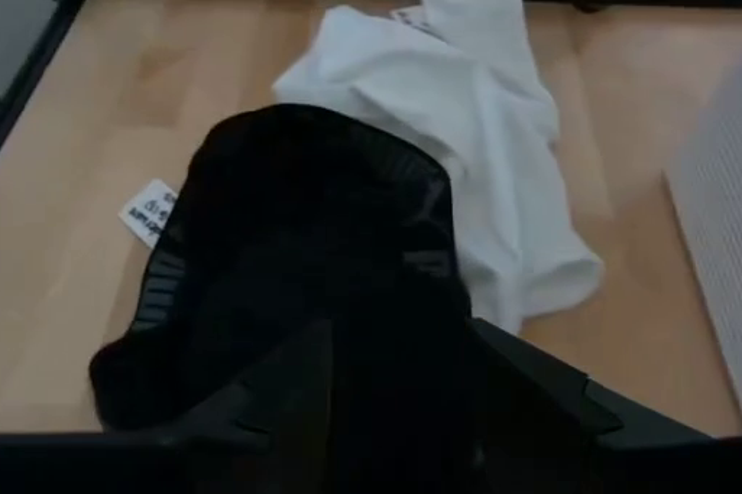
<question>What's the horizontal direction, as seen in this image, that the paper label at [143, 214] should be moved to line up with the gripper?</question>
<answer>Right</answer>
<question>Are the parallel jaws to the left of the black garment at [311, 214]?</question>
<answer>No</answer>
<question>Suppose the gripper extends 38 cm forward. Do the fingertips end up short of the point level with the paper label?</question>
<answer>No</answer>
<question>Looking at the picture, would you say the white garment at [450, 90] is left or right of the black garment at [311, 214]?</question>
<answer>Right</answer>
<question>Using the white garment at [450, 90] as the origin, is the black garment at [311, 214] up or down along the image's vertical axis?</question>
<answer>Down</answer>
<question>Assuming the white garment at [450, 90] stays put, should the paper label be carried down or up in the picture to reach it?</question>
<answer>Up</answer>
